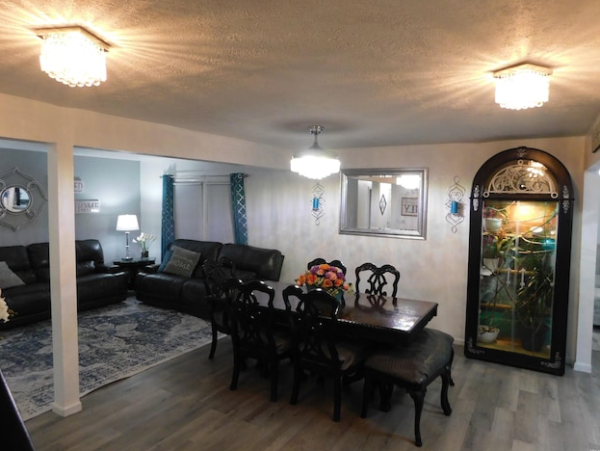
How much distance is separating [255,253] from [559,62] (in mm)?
4631

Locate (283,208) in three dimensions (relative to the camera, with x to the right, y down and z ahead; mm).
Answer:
(-239, -245, 6006)

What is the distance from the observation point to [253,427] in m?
3.07

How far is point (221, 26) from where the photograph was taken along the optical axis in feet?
5.09

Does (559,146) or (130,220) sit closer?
(559,146)

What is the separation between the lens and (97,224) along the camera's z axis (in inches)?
276

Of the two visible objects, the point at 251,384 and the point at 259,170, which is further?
the point at 259,170

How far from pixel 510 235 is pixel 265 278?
313cm

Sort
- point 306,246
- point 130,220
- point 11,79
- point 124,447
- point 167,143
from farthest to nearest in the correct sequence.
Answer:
point 130,220
point 306,246
point 167,143
point 124,447
point 11,79

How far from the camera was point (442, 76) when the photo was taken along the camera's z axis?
2141mm

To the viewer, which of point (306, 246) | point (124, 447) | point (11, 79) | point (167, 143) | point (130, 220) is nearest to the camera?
point (11, 79)

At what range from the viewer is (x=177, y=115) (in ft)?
10.7

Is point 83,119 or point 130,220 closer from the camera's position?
point 83,119

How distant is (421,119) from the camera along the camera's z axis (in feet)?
10.8

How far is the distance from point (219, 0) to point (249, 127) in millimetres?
2450

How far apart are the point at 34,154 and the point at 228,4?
19.4 ft

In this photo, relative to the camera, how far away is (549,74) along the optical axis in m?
2.04

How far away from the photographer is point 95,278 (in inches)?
235

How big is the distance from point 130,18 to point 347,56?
2.94 feet

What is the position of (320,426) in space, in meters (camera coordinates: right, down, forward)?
(0.15, 1.51, 3.10)

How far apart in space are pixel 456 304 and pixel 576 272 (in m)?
1.23

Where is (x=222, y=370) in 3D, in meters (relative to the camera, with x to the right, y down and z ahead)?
(-0.76, 1.42, 4.06)

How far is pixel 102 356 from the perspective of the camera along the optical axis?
168 inches
